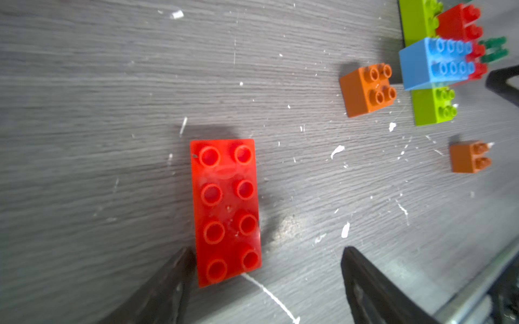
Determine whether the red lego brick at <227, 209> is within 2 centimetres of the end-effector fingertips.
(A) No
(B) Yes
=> (A) No
